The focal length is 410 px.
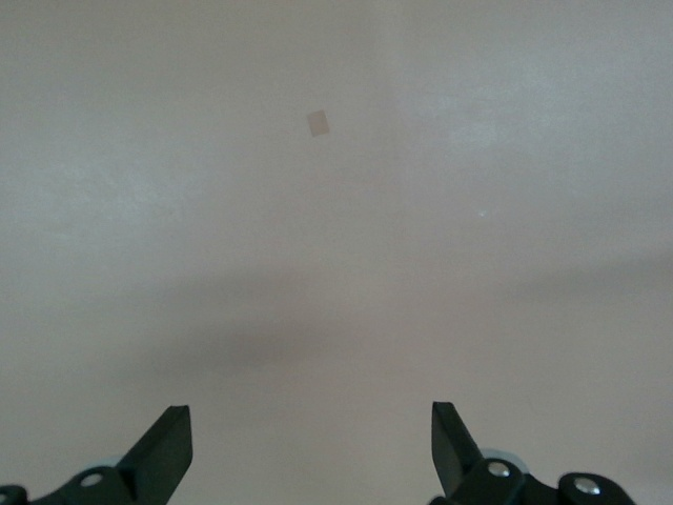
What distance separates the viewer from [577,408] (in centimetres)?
57.6

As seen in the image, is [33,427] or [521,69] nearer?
[521,69]

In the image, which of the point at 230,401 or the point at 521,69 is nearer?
the point at 521,69

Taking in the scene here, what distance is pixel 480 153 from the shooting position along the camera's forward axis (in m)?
0.53

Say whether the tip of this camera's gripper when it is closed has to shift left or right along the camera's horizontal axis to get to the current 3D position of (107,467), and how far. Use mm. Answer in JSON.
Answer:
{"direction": "left", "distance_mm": 52}

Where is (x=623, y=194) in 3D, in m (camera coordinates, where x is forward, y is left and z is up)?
(0.526, -0.369, 0.082)

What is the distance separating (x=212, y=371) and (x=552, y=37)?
25.02 inches

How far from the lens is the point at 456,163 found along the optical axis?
0.53 metres

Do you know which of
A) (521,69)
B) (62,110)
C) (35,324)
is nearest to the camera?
(521,69)

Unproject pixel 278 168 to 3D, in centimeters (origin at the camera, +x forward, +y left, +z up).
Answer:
(54.2, 8.2, 11.7)

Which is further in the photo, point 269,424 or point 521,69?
point 269,424

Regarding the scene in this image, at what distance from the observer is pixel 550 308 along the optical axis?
555 millimetres

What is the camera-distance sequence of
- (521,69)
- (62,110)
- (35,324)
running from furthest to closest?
(35,324), (62,110), (521,69)

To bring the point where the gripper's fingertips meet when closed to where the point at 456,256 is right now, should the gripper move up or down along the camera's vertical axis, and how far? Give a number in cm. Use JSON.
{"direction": "up", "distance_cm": 6.3}

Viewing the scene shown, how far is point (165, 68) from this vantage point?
0.53 m

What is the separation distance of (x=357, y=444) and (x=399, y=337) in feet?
0.58

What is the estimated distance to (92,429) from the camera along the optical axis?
0.62 metres

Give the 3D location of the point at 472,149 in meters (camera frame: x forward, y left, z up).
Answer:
(0.526, -0.172, 0.139)

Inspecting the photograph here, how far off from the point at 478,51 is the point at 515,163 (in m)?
0.15

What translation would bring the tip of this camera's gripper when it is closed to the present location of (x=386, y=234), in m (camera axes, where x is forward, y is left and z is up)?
(0.385, -0.073, 0.093)

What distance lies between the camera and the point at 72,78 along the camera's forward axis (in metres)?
0.54

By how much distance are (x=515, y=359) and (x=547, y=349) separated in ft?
0.15

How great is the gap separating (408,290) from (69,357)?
507 millimetres

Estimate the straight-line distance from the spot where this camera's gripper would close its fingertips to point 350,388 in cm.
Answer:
44.3

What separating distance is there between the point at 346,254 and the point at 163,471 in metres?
0.44

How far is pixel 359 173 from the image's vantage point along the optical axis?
538 mm

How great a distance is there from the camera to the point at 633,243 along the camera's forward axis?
21.07 inches
